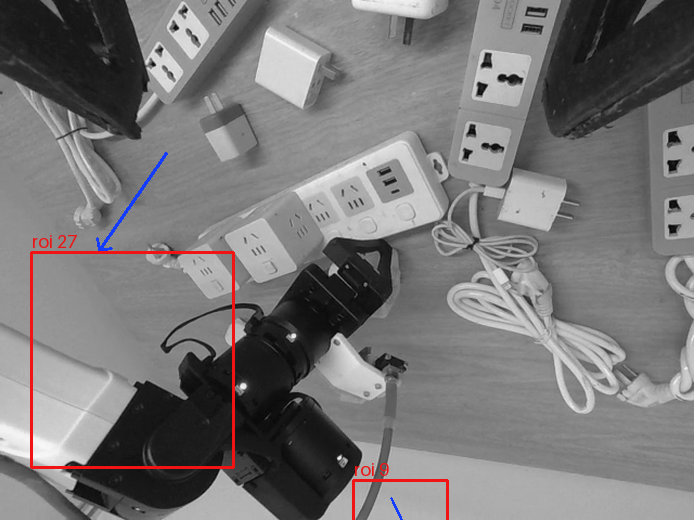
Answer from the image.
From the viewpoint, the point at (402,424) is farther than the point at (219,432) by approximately 359 mm.
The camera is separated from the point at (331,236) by 429 mm.
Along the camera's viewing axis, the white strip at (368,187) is 383 mm out.
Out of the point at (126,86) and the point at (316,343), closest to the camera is the point at (126,86).
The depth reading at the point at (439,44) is 322 mm.
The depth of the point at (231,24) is 348 mm.
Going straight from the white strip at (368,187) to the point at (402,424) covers 387 mm.
